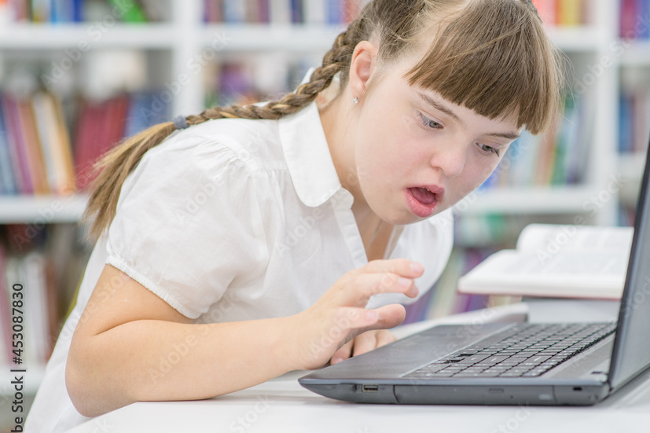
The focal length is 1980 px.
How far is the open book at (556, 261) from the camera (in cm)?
217.1
